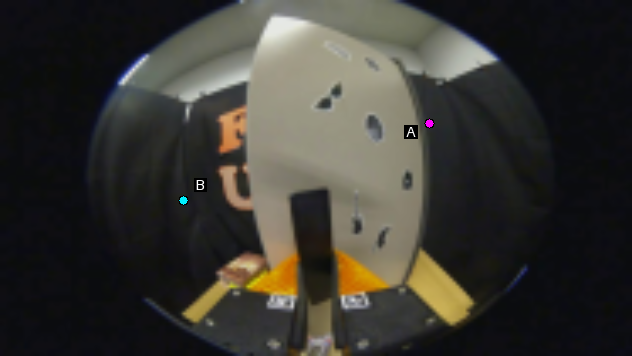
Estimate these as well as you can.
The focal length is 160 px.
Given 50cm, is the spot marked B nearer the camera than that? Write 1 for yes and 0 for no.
0

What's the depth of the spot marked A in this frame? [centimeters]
72.6cm.

